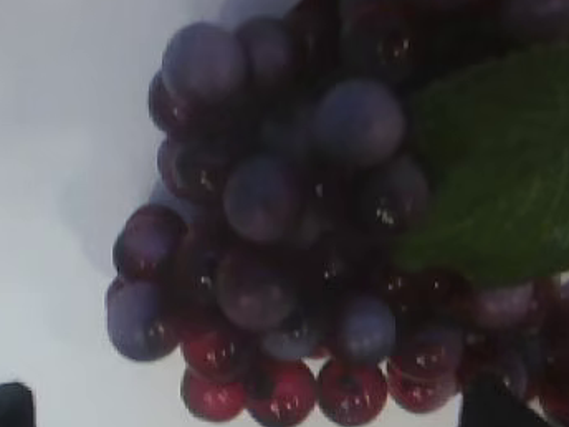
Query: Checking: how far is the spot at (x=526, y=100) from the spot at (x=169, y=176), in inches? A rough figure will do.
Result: Roughly 3 inches.
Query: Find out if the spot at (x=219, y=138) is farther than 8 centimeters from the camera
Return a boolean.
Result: True
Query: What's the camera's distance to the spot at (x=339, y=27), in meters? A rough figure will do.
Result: Roughly 0.19 meters.
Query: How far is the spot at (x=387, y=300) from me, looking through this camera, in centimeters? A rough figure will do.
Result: Roughly 20 centimeters.
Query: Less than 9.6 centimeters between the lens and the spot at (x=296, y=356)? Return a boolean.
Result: False
